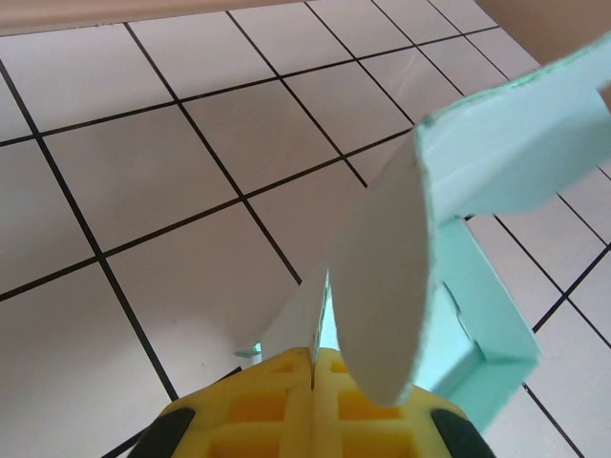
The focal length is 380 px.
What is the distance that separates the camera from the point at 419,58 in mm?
435

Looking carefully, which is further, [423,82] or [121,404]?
[423,82]

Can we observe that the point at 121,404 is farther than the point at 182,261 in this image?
No

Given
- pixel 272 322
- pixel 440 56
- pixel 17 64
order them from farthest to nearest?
1. pixel 440 56
2. pixel 17 64
3. pixel 272 322

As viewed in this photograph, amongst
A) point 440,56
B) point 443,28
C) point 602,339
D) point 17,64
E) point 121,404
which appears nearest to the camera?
point 121,404

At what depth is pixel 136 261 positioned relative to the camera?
229 millimetres

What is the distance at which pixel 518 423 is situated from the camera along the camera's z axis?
25.0 cm

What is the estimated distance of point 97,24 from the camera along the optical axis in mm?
314

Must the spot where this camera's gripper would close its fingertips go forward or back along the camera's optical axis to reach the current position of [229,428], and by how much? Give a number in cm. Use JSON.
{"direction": "back", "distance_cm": 3.5}

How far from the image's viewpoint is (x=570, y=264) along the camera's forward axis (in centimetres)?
34.1

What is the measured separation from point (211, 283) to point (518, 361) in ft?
0.661

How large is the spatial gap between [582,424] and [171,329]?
0.289 meters

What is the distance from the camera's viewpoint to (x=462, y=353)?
25.4cm

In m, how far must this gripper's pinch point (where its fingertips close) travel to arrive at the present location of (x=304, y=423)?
0.034

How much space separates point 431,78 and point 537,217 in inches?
7.40

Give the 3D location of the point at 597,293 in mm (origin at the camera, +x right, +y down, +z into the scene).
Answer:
(261, 55, 333)

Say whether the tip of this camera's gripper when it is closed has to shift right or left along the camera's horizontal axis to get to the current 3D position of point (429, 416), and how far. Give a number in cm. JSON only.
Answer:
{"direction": "right", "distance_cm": 1.9}

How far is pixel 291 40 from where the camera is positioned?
1.249 feet

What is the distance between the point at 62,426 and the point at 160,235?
0.113 meters

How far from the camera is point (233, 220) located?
0.262 meters

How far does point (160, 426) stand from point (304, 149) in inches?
10.78

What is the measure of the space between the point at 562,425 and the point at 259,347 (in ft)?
0.720

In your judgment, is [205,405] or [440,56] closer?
[205,405]

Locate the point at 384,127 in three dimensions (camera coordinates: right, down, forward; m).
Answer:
(0.076, -0.098, 0.357)

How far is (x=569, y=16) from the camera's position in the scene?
1.721 feet

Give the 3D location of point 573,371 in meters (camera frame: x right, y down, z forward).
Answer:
(0.205, 0.107, 0.284)

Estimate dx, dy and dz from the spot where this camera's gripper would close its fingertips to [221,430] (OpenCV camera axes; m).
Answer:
(-0.014, -0.003, -0.035)
